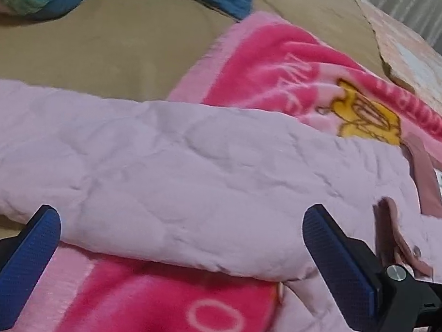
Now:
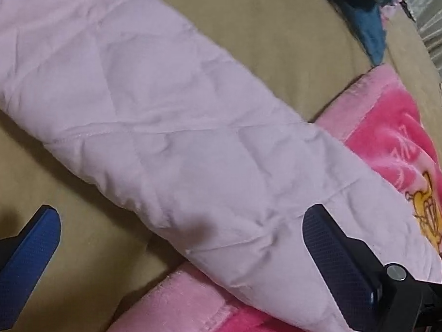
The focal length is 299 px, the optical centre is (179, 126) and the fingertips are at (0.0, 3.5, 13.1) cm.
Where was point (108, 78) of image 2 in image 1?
out of view
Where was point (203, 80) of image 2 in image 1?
[29, 115]
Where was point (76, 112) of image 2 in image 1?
out of view
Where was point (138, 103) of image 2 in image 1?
out of view
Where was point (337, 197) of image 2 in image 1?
[172, 145]
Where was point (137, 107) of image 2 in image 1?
out of view
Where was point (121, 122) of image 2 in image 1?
out of view
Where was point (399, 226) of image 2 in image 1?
[274, 140]
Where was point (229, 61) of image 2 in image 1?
[53, 93]
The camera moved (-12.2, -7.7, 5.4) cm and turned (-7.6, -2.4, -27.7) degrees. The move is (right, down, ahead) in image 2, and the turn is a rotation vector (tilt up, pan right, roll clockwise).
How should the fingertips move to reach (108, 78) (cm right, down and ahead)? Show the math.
Same point in image 1: out of view, so can't triangulate
Depth by eye ≈ 17.4 cm
Right of the camera = (x − centre x) × depth / focal length = (108 − 179) × 17.4 / 299 = -4.1 cm
Down from the camera = (y − centre y) × depth / focal length = (78 − 126) × 17.4 / 299 = -2.8 cm
Offset = (right, down, depth) − fingertips = (-4.1, -2.8, 17.4) − (0.0, 3.5, 13.1) = (-4.1, -6.3, 4.3) cm
Is that point where the fingertips would close? no
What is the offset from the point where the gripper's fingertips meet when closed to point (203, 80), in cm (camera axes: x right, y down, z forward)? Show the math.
Same point in image 1: (29, 115)
Lens distortion: too large to triangulate
Depth by eye ≈ 21.1 cm
Right of the camera = (x − centre x) × depth / focal length = (203 − 179) × 21.1 / 299 = 1.7 cm
Down from the camera = (y − centre y) × depth / focal length = (80 − 126) × 21.1 / 299 = -3.2 cm
Offset = (right, down, depth) − fingertips = (1.7, -3.2, 21.1) − (0.0, 3.5, 13.1) = (1.7, -6.7, 8.0) cm
Is that point where the fingertips would close? no
